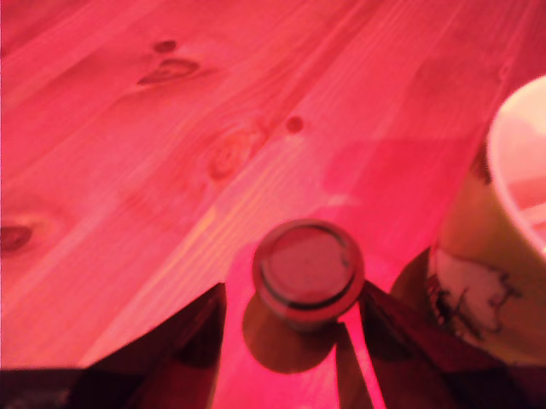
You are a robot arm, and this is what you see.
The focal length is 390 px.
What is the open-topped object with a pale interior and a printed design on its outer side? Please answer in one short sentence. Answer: It is a cup.
Which is further off, the table located at column 129, row 170 or the spot at pixel column 409, row 26? Answer: The spot at pixel column 409, row 26
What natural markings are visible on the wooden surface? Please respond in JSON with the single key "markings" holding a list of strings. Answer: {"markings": ["knots", "wood grain"]}
So how far away from us is the cup located at column 502, row 255 in this picture, in centimetres? Answer: 9.3 cm
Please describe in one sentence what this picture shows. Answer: Under reddish-pink lighting, a small round-topped object stands between dark gripper fingers on a wooden surface, with a cup partly visible at the right.
